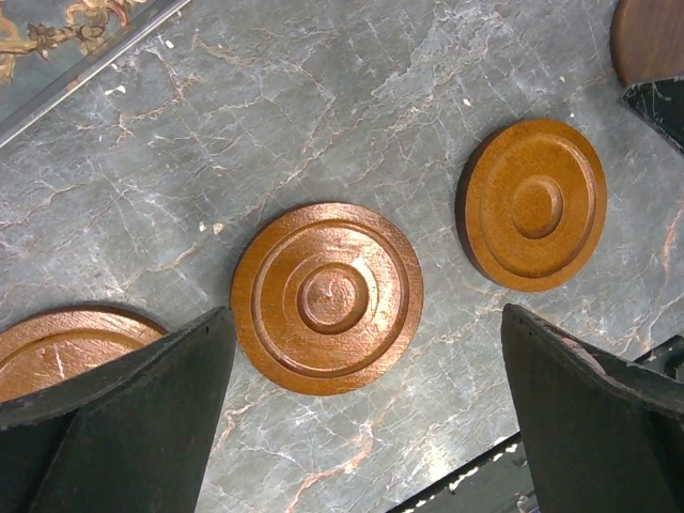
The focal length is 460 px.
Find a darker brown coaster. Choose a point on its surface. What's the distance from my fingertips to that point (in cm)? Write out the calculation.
Where the fingertips would meet: at (365, 315), depth ≈ 14.9 cm
Darker brown coaster: at (328, 288), depth ≈ 25.9 cm
Forward = object depth - fingertip depth = 25.9 - 14.9 = 11.0 cm
Right of the fingertips ≈ -2.2 cm
Down from the fingertips ≈ -0.2 cm
Total distance = √(forward² + right² + down²) = √(11.0² + (-2.2)² + (-0.2)²) = 11.2 cm
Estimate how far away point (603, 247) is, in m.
0.327
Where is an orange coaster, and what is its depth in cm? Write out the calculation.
Location: (532, 184)
Edge pixels: (531, 121), (531, 291)
Apparent size = 291 - 121 = 170 px
Actual size ≈ 10.6 cm
Depth = focal length · actual size / apparent size = 460 · 10.6 / 170 = 28.7 cm
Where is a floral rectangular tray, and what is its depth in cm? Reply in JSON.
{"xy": [6, 53], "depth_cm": 19.8}
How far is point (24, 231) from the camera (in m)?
0.213
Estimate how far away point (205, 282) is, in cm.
24.2
